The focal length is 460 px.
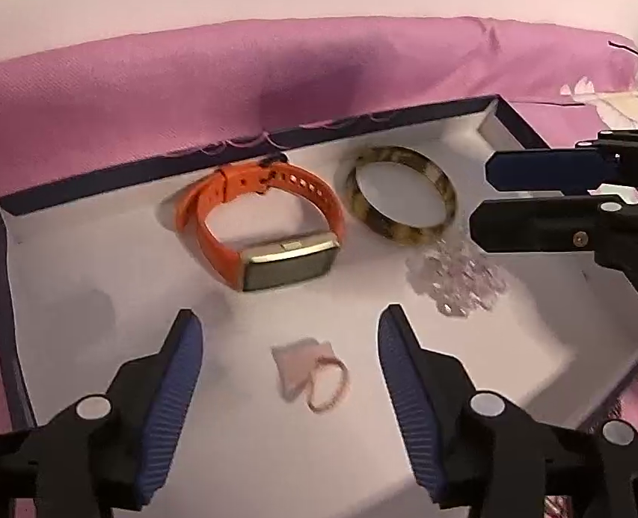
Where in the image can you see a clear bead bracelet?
(456,280)

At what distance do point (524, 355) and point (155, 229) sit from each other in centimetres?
18.5

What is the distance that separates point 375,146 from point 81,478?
22.3 cm

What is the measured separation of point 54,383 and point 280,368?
89mm

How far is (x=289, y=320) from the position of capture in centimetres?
19.1

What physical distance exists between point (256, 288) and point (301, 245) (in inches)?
1.09

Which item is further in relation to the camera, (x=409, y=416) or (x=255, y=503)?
(x=255, y=503)

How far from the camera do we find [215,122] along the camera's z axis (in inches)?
10.33

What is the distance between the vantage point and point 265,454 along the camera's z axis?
159 mm

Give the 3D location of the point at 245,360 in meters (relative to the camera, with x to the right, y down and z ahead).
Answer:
(-0.028, 0.041, 0.177)

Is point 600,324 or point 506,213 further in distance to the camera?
point 600,324

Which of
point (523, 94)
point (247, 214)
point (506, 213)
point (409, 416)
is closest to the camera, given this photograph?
point (409, 416)

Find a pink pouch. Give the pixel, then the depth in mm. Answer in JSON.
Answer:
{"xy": [303, 374], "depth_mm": 178}

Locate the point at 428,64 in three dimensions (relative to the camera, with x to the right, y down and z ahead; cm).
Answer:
(8.3, -14.2, 31.4)

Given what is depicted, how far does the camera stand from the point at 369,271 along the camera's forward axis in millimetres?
213

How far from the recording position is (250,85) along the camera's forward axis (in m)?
0.257

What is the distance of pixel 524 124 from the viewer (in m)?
0.266

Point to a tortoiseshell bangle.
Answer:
(401, 193)

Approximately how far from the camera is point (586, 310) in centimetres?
23.1

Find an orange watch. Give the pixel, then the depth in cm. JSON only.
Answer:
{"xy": [262, 225], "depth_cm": 21.4}

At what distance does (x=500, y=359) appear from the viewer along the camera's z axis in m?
0.202
